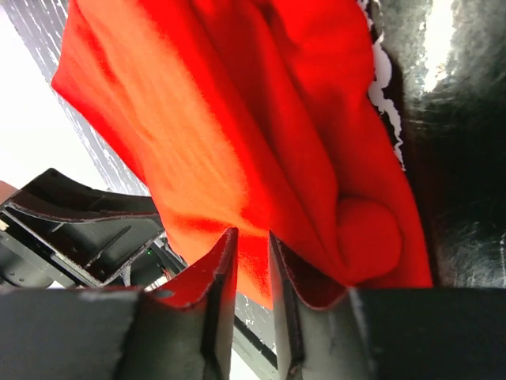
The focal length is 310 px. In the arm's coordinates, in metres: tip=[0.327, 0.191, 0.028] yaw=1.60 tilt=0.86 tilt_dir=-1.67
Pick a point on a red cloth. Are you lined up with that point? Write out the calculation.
Red cloth: at (232, 103)
Where the gripper would land if it went straight down: (252, 233)
Gap right in the image ≈ -0.005 m
Gap up in the image ≈ 0.067 m
Image right, in the arm's axes = (cos(yaw), sin(yaw)) = (cos(1.60), sin(1.60)) = (-0.029, 1.000)
Image up, in the arm's axes = (-sin(yaw), cos(yaw)) = (-1.000, -0.029)
Move = gap right × image right + gap up × image up = -0.005 × (-0.029, 1.000) + 0.067 × (-1.000, -0.029) = (-0.067, -0.007) m
New position = tip + move = (0.327, 0.191) + (-0.067, -0.007) = (0.260, 0.184) m
Length of the move = √((-0.067)² + (-0.007)²) = 0.067 m
Lined up (within 0.02 m)? 0.067 ≥ 0.02, so no
